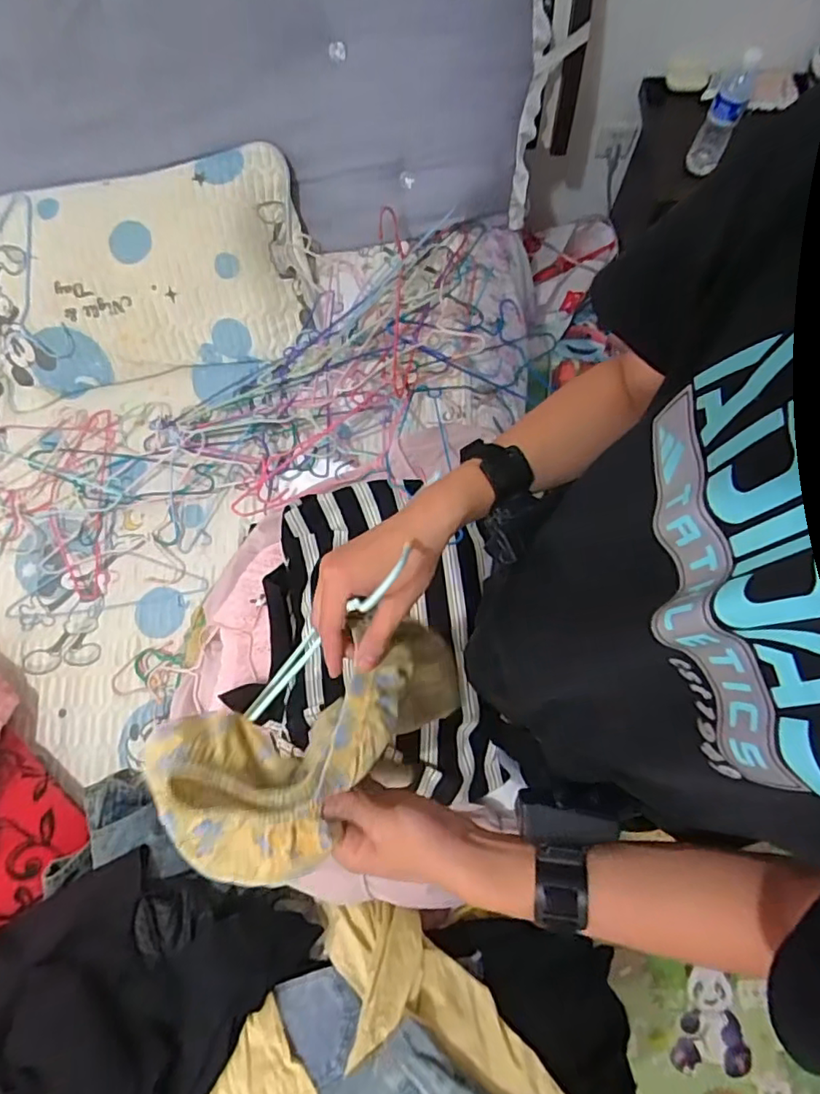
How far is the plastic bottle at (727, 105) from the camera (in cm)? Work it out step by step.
Edge pixels: (757, 48), (693, 175)
Real size ≈ 28.5 cm
Apparent size = √((757 − 693)² + (175 − 48)²) = 142 px
Focal length ≈ 580 px
Depth = focal length × real size ÷ apparent size = 580 × 28.5 ÷ 142 = 116.4 cm
